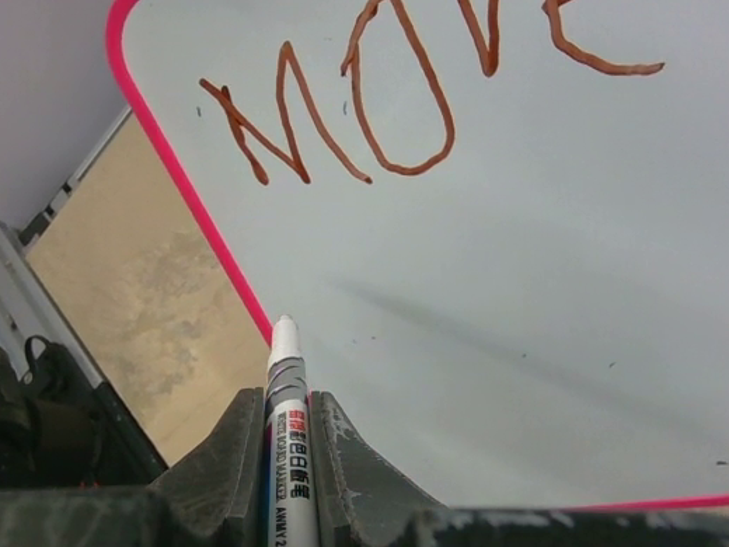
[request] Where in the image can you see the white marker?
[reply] x=285, y=379
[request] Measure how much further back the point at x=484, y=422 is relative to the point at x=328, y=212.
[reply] By about 4.3 centimetres.
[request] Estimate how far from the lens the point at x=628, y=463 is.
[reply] 27.0 centimetres or so.
